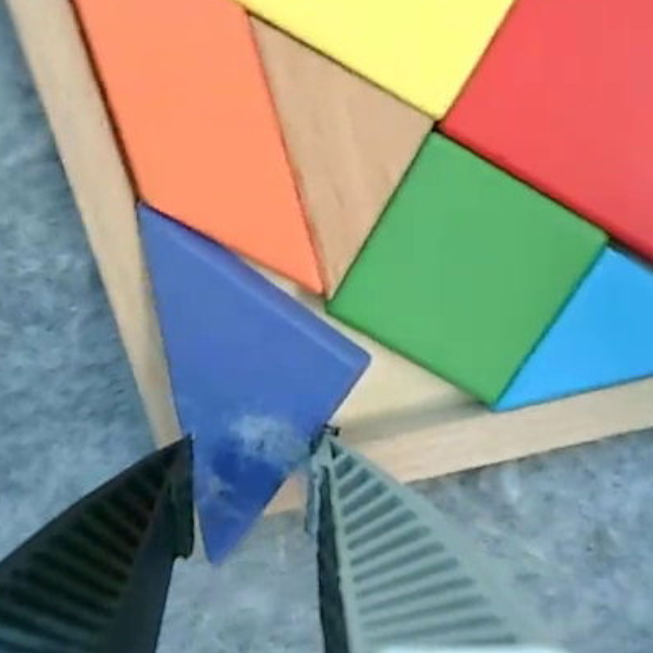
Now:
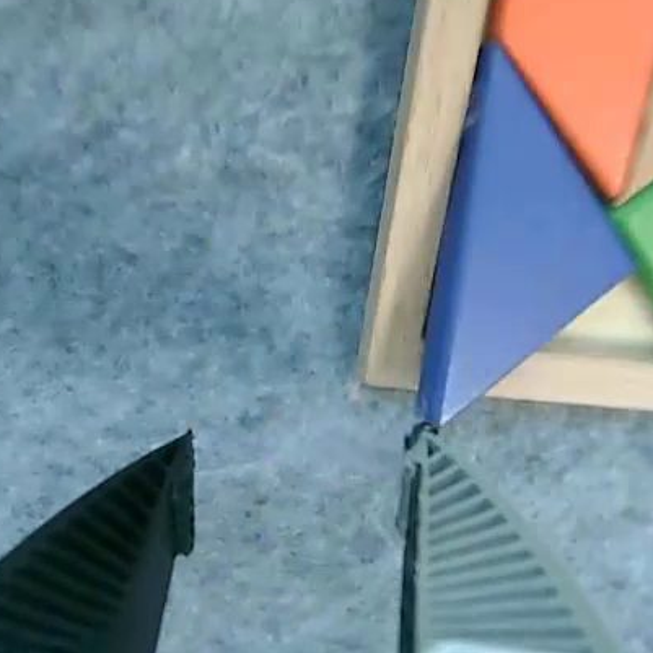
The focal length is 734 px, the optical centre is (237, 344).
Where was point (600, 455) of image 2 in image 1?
hidden
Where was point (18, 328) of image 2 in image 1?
out of view
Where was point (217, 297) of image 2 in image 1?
out of view
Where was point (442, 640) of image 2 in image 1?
on the gripper
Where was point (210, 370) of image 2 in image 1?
[4, 530]
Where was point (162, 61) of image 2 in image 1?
out of view
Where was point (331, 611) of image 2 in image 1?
out of view
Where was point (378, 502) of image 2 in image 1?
[211, 617]
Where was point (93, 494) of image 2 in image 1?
on the gripper
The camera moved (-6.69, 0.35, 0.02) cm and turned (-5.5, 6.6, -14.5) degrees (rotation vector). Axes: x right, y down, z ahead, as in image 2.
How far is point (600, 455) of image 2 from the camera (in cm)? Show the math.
Match in image 1: hidden, so can't triangulate
Depth ≈ 15.5 cm
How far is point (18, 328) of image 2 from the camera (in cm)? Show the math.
Match in image 1: out of view, so can't triangulate
Depth ≈ 14.7 cm
